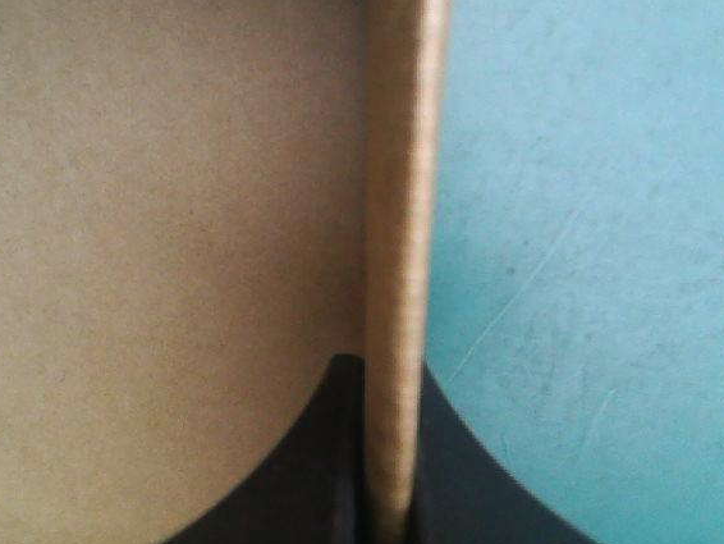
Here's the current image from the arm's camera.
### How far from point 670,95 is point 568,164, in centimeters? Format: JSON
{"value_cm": 3.5}

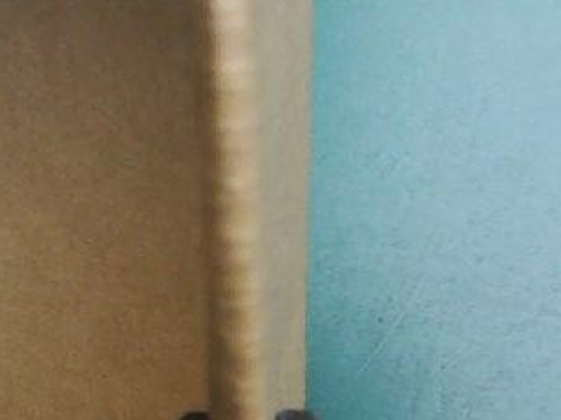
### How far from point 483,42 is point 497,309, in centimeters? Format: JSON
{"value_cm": 12.3}

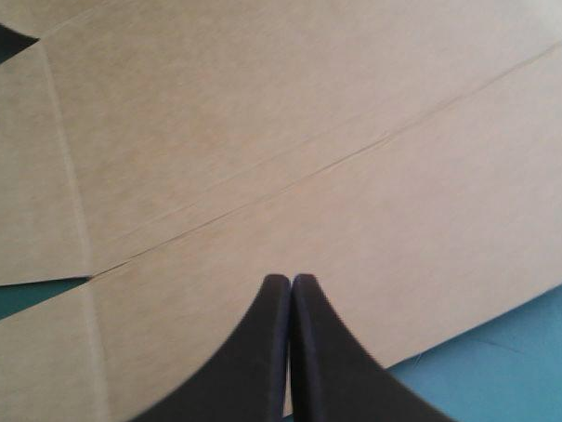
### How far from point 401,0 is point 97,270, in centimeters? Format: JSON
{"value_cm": 29.9}

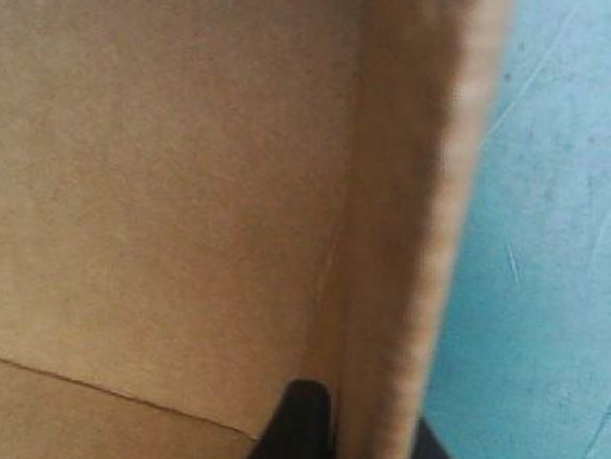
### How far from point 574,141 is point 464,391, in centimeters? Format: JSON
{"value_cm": 8.3}

